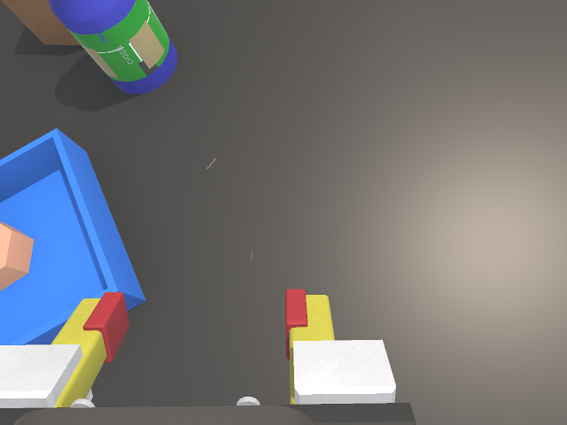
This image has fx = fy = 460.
Operator: What is the true 3D distance from the bottle at [121, 40] to the surface at [230, 225], in centimeters?
Robot: around 13.2 cm
Operator: At what distance from the camera does the surface at [230, 225] appear, in centimeters?
Robot: around 28.4 cm
Operator: Any idea how far the surface at [32, 50] is from the surface at [439, 151], in centimeters?
Robot: around 31.8 cm
